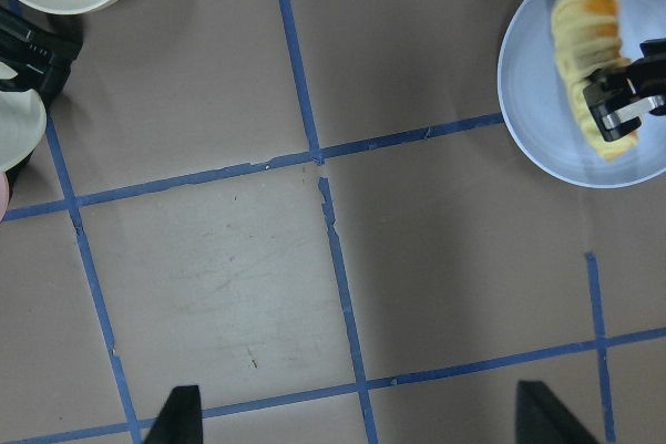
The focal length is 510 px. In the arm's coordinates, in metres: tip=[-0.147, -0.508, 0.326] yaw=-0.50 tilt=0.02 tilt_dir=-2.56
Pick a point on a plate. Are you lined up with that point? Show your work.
Plate: at (532, 109)
Spot straight below the gripper: (333, 224)
Offset right in the image ≈ 0.183 m
Offset up in the image ≈ 0.103 m
Image right, in the arm's axes = (cos(yaw), sin(yaw)) = (cos(-0.50), sin(-0.50)) = (0.878, -0.479)
Image up, in the arm's axes = (-sin(yaw), cos(yaw)) = (0.479, 0.878)
Move = offset right · image right + offset up · image up = 0.183 · (0.878, -0.479) + 0.103 · (0.479, 0.878) = (0.210, 0.003) m
Goal = tip + move = (-0.147, -0.508) + (0.210, 0.003) = (0.063, -0.505) m
Distance to move = √(0.210² + 0.003²) = 0.210 m
Lined up (within 0.02 m)? 0.210 ≥ 0.02, so no
